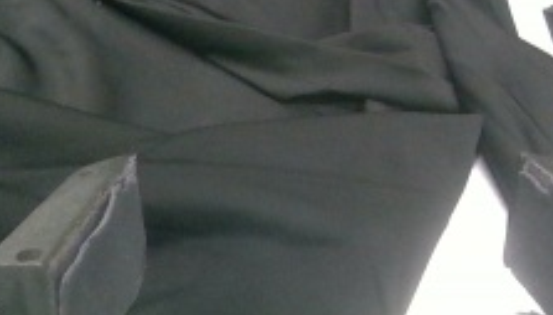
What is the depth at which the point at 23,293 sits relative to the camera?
0.065 metres

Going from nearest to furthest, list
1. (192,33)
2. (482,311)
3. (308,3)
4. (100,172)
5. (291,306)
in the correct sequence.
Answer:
1. (100,172)
2. (291,306)
3. (482,311)
4. (192,33)
5. (308,3)

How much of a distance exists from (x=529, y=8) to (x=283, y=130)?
20.9 cm

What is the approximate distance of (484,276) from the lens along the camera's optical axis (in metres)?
0.186

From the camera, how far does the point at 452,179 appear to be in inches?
7.81

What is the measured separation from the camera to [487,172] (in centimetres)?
21.8

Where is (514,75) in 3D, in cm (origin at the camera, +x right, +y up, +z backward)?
(10.6, 3.6, -23.9)

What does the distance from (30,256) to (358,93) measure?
17.2cm

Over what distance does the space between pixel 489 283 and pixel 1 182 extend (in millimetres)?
156

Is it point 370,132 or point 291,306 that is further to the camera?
point 370,132

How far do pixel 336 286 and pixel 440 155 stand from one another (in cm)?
7.0

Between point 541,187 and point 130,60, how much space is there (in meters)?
0.173

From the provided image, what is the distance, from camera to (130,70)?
0.216m

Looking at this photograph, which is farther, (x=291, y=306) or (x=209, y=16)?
(x=209, y=16)

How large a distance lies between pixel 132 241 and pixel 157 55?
0.473ft

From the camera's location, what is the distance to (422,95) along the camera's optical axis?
22.5cm

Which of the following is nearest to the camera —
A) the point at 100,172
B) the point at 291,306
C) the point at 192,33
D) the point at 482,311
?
the point at 100,172

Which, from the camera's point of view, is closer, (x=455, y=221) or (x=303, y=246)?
(x=303, y=246)

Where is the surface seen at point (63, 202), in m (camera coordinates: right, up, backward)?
(-0.032, -0.007, -0.081)

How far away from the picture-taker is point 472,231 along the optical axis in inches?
7.77

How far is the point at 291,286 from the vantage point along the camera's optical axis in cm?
15.7

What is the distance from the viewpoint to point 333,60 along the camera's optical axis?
227mm

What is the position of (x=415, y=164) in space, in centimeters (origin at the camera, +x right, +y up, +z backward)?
(5.0, -0.3, -19.4)
